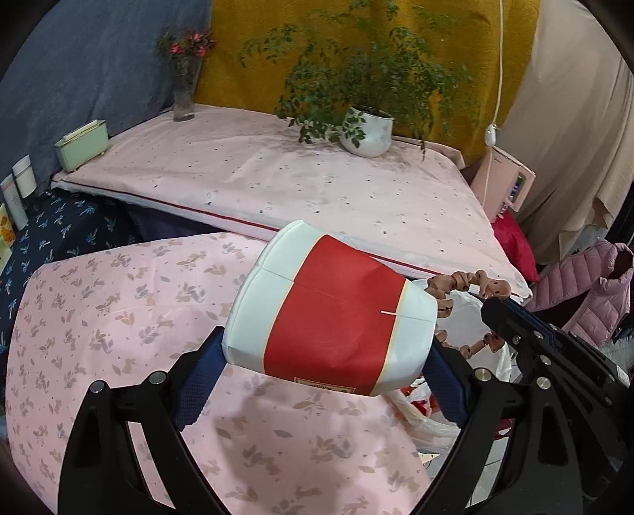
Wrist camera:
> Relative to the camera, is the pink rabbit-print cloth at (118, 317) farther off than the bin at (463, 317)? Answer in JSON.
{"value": false}
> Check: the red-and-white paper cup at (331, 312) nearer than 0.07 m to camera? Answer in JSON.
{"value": false}
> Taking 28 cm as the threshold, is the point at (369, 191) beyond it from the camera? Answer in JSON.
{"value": true}
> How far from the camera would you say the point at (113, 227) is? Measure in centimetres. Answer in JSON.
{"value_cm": 53.8}
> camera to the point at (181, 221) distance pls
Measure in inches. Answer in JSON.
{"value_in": 16.2}
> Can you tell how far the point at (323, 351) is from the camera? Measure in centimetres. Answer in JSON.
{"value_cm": 9.2}
